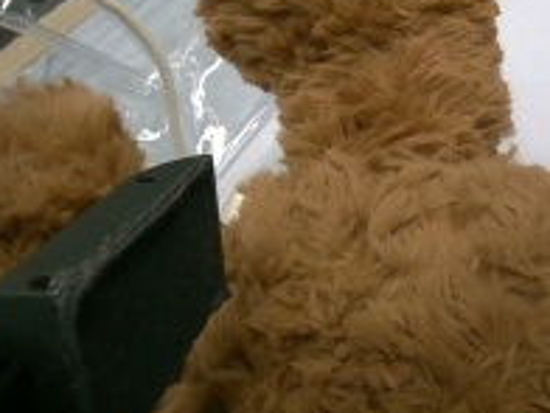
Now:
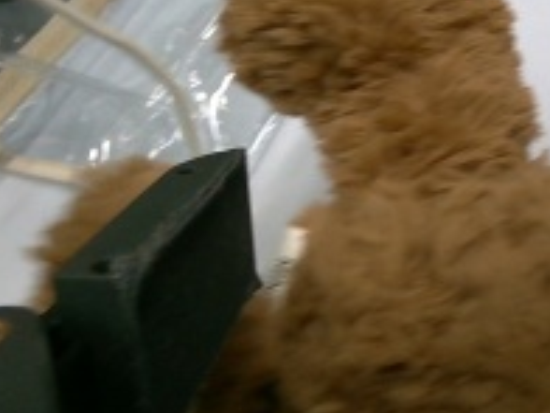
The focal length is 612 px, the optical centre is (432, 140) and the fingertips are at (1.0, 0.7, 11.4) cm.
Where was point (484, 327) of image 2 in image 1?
[407, 306]
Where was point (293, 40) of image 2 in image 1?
[267, 4]
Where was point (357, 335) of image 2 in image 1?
[272, 299]
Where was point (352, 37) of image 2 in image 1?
[326, 7]
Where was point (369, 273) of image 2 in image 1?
[298, 239]
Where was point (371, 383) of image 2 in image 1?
[277, 351]
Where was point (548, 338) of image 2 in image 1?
[474, 326]
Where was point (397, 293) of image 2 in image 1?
[322, 261]
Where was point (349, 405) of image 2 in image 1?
[250, 374]
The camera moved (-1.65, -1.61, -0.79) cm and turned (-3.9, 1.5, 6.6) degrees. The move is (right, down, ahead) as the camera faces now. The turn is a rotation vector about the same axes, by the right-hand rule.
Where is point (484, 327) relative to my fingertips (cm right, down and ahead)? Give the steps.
Same point in image 1: (407, 306)
Lens distortion: small
Corrected for the turn = (407, 306) rotated by (3.9, -1.5, -6.6) degrees = (408, 265)
Shift in x = 408 - 484 = -76 px
Pixels from centre = 408 - 432 = -24 px
Depth = (focal length * move right - pixels from centre * move ahead) / shift = (612 * (-1.65) - (-24) * (-0.79)) / (-76) = (-1009.8 - 18.96) / (-76) = -1028.76 / (-76) = 13.5 cm
Right of the camera = (x - centre x) * depth / focal length = (484 - 432) * 13.5 / 612 = 1.1 cm
Down from the camera = (y - centre y) * depth / focal length = (327 - 140) * 13.5 / 612 = 4.1 cm
Offset = (right, down, depth) - fingertips = (1.1, 4.1, 13.5) - (1.0, 0.7, 11.4) = (0.1, 3.4, 2.1) cm
Would the fingertips close on that exact spot? no
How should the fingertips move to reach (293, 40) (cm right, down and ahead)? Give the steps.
Same point in image 1: (267, 4)
Lens distortion: small
Corrected for the turn = (267, 4) rotated by (3.9, -1.5, -6.6) degrees = (229, -20)
Shift in x = 229 - 293 = -64 px
Pixels from centre = 229 - 432 = -203 px
Depth = (focal length * move right - pixels from centre * move ahead) / shift = (612 * (-1.65) - (-203) * (-0.79)) / (-64) = (-1009.8 - 160.37) / (-64) = -1170.17 / (-64) = 18.3 cm
Right of the camera = (x - centre x) * depth / focal length = (293 - 432) * 18.3 / 612 = -4.2 cm
Down from the camera = (y - centre y) * depth / focal length = (40 - 140) * 18.3 / 612 = -3.0 cm
Offset = (right, down, depth) - fingertips = (-4.2, -3.0, 18.3) - (1.0, 0.7, 11.4) = (-5.2, -3.7, 6.9) cm
Would the fingertips close on that exact spot? no
